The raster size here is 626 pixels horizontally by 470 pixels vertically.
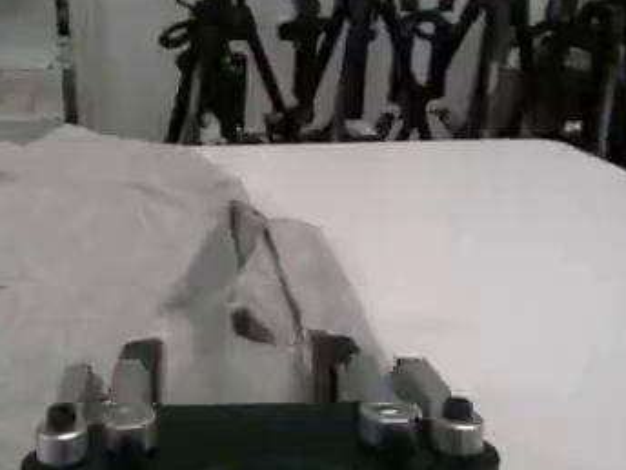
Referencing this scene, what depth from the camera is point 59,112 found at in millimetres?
896

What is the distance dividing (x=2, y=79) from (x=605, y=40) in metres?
1.15

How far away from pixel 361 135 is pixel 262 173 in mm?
721

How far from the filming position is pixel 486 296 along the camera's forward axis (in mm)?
323

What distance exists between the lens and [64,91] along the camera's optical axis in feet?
2.41

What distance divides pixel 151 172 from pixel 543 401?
0.31 m

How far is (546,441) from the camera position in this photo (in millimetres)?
228

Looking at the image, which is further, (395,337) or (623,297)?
(623,297)

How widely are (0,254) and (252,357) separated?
174mm

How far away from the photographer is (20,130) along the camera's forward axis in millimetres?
833

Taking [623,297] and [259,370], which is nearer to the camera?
[259,370]

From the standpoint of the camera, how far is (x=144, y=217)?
37.5 centimetres

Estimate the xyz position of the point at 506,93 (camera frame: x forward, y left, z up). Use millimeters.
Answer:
(1166, -351, 260)

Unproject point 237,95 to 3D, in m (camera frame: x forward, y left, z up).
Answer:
(0.920, 0.118, 0.214)

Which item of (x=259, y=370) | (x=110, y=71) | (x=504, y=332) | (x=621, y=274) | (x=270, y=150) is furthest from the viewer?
(x=110, y=71)

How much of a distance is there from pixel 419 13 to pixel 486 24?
136mm

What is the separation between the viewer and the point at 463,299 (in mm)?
317

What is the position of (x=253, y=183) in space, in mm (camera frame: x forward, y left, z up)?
(459, 46, 39)

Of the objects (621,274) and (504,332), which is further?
(621,274)

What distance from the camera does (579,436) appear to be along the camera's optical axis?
232mm

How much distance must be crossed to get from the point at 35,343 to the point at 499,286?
23.3 centimetres

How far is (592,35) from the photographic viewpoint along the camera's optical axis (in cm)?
122.3

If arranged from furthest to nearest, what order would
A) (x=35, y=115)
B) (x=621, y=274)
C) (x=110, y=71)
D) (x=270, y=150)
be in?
(x=110, y=71)
(x=35, y=115)
(x=270, y=150)
(x=621, y=274)
